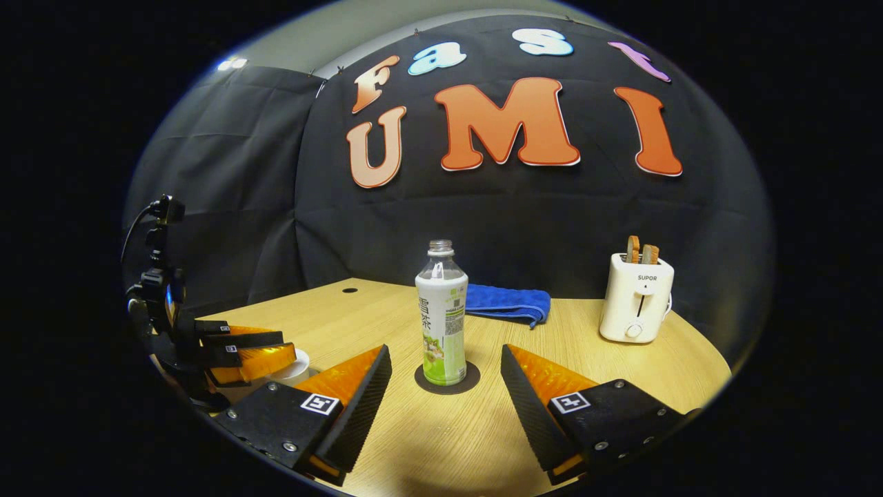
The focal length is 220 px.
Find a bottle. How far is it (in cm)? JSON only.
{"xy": [441, 314], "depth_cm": 21.5}
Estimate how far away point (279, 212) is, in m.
0.751
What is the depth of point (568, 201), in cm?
43.5
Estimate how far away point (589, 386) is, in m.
0.072
